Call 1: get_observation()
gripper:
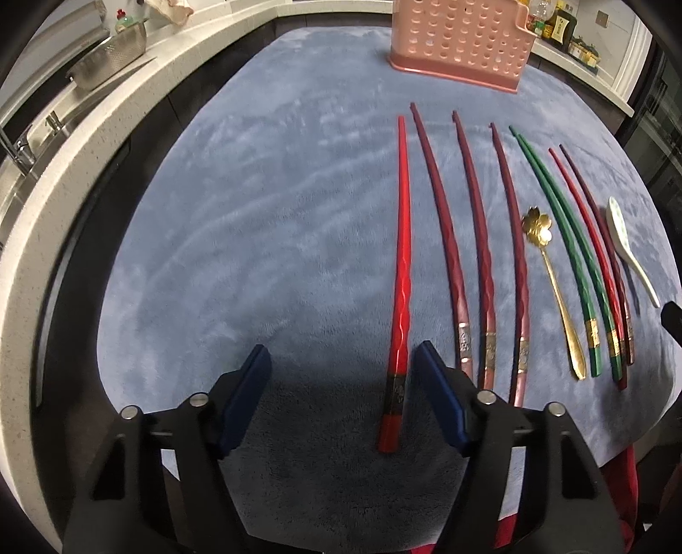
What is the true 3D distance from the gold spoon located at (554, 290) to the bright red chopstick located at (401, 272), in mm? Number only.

110

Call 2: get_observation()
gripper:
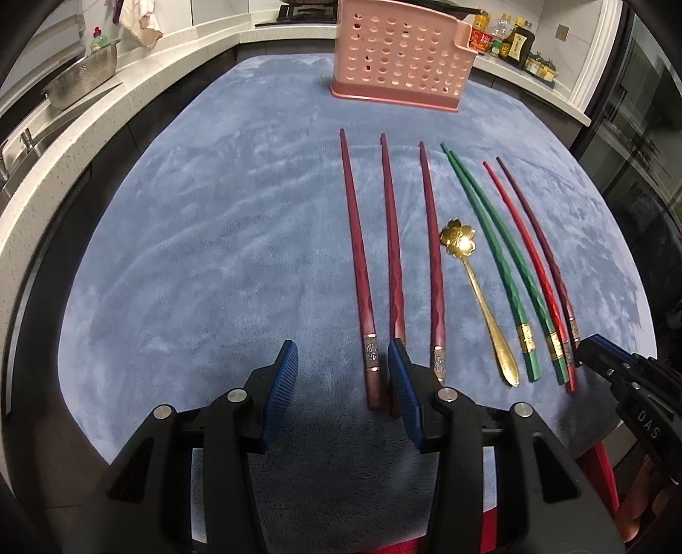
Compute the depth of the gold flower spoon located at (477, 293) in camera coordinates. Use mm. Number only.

160

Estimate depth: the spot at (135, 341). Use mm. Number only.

126

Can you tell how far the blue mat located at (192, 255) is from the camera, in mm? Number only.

158

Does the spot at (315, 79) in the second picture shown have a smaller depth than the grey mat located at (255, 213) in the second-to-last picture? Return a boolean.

false

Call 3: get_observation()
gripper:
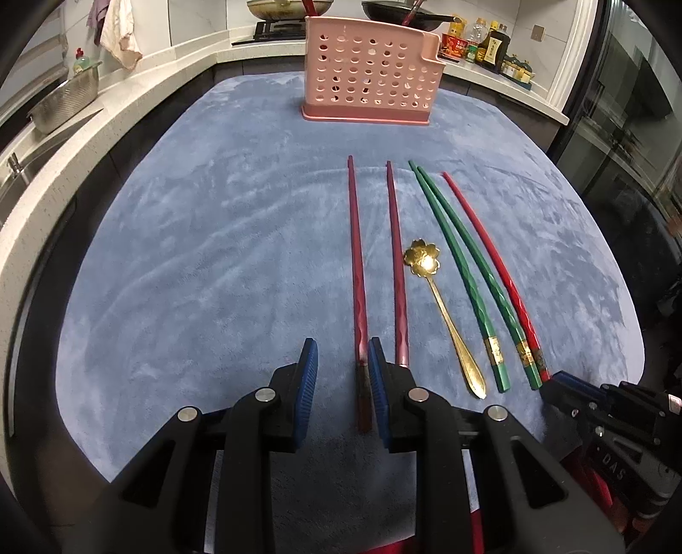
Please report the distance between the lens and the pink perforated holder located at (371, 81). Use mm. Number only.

261

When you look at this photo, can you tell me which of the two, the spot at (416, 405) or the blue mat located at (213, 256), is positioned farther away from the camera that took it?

blue mat located at (213, 256)

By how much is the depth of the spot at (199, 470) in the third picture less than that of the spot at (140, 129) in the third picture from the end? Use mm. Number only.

153

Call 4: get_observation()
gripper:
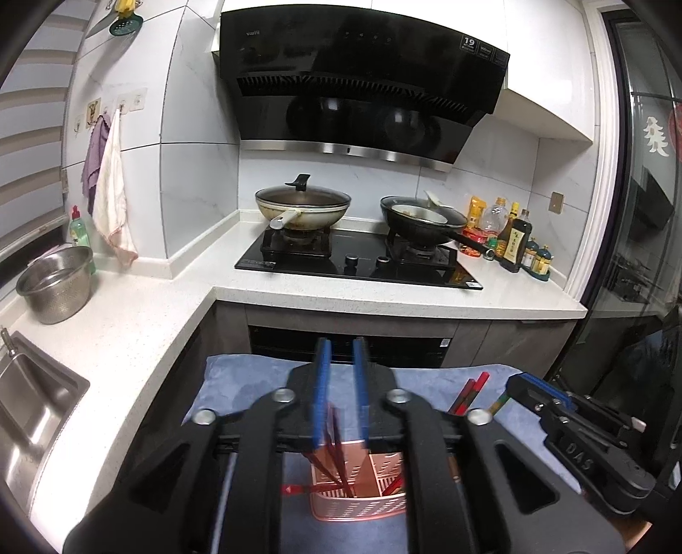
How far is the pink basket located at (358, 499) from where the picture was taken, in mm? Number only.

166

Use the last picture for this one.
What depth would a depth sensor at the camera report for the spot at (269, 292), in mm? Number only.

623

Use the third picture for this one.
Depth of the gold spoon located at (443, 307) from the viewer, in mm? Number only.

175

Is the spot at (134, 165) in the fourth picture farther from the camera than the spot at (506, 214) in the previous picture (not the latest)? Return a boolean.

true

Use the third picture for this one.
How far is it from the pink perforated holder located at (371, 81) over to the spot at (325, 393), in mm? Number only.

337

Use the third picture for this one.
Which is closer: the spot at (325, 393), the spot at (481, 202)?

spot at (325, 393)

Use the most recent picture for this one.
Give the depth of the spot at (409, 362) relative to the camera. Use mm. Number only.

765

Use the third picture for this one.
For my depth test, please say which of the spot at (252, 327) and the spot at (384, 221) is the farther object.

spot at (384, 221)

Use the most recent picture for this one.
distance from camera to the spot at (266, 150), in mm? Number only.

1003

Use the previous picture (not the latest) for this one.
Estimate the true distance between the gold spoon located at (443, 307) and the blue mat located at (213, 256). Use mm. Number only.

172

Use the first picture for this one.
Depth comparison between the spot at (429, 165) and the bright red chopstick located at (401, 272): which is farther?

spot at (429, 165)

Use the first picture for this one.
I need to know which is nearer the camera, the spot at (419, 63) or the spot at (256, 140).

spot at (256, 140)

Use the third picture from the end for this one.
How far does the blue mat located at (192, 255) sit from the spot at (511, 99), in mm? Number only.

725

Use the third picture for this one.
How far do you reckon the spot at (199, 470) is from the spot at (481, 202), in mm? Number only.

303

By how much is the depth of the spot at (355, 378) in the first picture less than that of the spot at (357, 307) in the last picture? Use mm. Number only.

527

